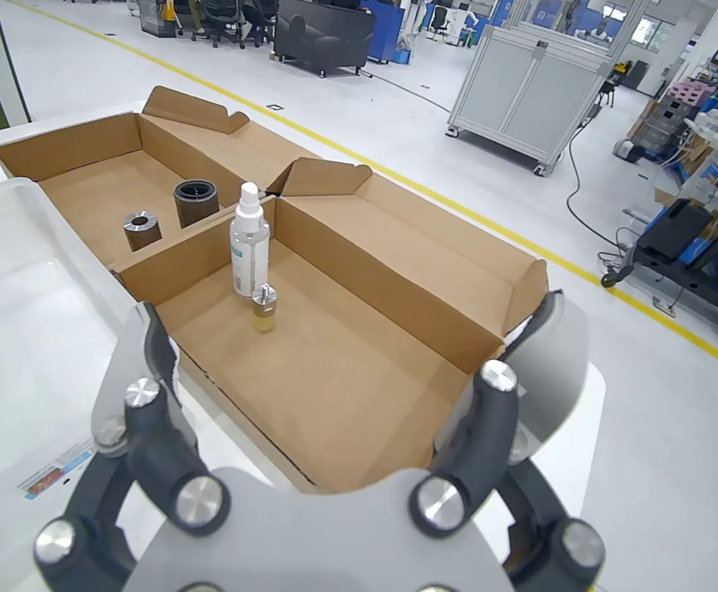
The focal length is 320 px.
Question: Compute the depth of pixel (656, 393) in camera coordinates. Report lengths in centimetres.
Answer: Roughly 135.3 cm from the viewpoint.

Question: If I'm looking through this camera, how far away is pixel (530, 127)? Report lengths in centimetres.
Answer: Approximately 266.6 cm.

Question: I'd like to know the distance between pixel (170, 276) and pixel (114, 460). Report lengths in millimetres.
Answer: Just about 310 mm.

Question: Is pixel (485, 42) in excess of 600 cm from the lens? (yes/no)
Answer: No.

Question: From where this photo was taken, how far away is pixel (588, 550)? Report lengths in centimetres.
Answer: About 6.6 cm.

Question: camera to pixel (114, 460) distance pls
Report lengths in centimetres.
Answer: Roughly 7.5 cm from the viewpoint.

